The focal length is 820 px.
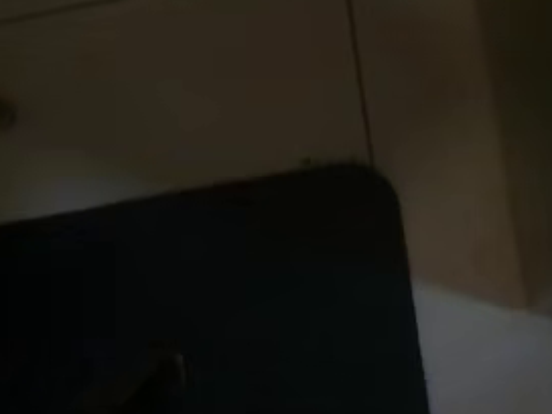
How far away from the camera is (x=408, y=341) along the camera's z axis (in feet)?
2.093

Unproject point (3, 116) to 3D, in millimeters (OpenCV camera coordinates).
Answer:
(-240, -78, 769)

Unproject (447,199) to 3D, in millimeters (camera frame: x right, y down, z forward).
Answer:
(140, -6, 655)

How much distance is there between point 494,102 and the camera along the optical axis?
2.168ft

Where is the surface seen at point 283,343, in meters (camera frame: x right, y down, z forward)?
(0.006, 0.112, 0.659)

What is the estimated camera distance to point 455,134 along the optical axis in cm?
66.4

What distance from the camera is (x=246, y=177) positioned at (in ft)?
2.287

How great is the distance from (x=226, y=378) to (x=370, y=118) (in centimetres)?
24.5

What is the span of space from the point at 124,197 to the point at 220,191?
0.086m

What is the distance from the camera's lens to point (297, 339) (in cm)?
65.8

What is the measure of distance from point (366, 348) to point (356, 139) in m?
0.173

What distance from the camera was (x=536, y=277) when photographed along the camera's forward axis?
583 millimetres

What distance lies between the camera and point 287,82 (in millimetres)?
707

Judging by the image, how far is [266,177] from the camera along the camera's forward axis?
692 mm

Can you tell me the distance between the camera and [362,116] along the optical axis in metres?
0.685
